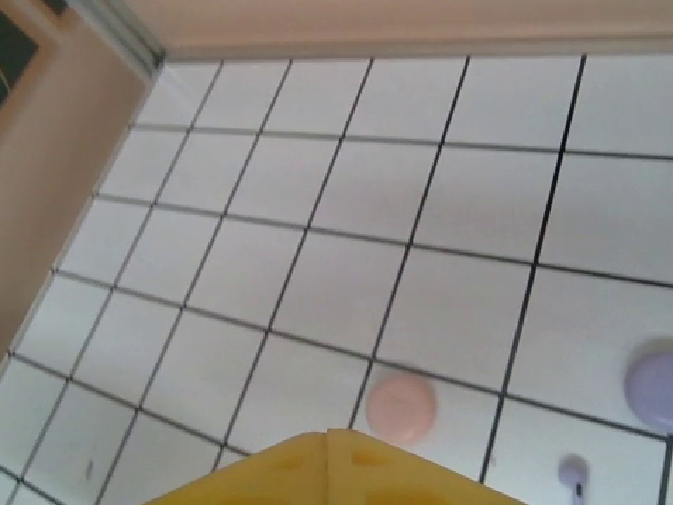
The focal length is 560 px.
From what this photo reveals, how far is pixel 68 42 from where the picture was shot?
668 millimetres

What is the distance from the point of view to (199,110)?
64.5 centimetres

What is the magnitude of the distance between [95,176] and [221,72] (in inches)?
7.87

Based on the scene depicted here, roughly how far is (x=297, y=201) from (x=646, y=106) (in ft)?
0.983

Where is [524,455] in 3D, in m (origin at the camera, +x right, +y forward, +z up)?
(0.122, 0.365, -0.132)

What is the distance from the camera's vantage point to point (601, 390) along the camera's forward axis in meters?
0.365

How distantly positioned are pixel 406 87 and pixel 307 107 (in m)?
0.105

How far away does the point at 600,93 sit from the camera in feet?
1.504

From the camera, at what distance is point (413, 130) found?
514 millimetres

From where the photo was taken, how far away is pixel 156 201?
0.605 m

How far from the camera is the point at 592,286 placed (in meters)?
0.396

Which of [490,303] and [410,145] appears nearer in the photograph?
[490,303]

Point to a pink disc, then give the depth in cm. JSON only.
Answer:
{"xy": [400, 405], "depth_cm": 39.0}

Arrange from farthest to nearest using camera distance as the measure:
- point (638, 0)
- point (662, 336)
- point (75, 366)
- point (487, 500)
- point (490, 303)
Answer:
point (75, 366) → point (638, 0) → point (490, 303) → point (662, 336) → point (487, 500)

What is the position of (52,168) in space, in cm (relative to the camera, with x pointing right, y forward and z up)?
(-34.9, 66.9, 10.4)

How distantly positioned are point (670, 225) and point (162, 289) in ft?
1.432

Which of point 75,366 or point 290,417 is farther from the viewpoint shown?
point 75,366

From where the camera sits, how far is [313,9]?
0.591 m
